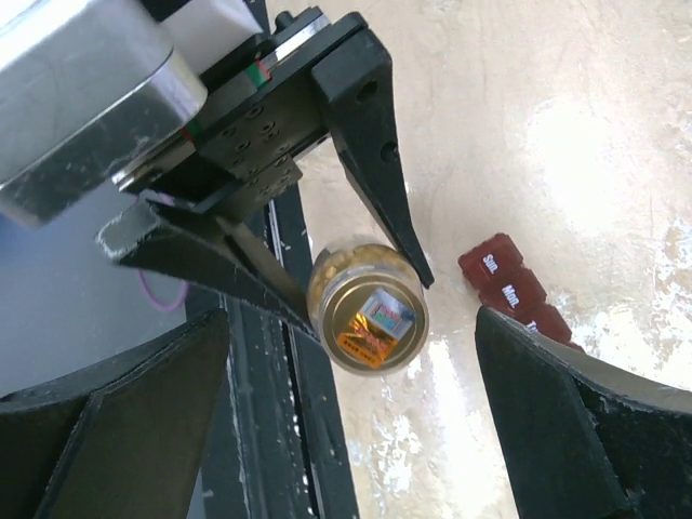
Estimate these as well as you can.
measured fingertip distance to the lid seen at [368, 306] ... 0.7 cm
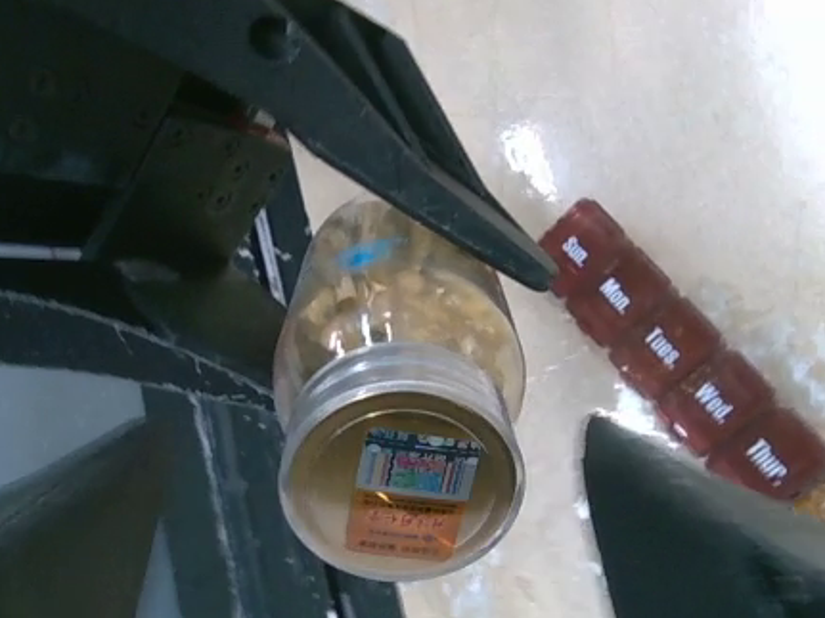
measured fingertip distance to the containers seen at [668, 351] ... 18.9 cm
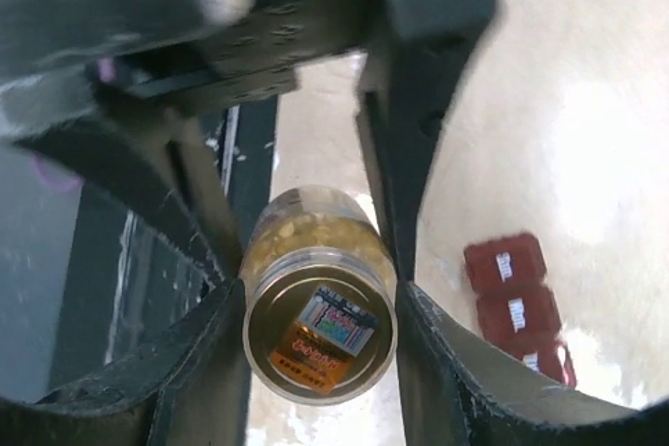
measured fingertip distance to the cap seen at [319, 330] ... 1.4 cm
